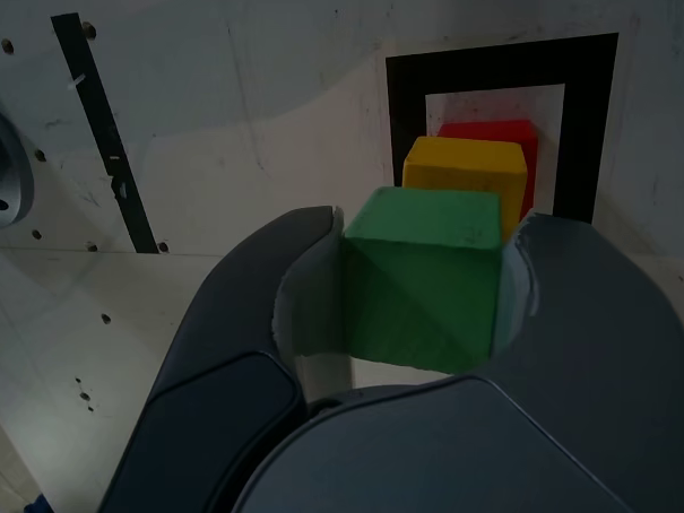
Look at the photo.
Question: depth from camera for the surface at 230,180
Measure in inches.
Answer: 10.4 inches.

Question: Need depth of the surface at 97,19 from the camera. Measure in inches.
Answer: 9.5 inches.

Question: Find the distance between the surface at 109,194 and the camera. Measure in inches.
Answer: 11.7 inches.

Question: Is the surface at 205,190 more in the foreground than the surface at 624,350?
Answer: No.

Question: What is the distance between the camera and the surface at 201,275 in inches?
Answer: 12.1 inches.

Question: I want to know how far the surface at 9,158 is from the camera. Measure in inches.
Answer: 11.7 inches.

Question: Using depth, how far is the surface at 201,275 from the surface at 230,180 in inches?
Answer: 3.1 inches.

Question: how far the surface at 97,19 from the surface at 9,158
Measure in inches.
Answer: 4.8 inches.

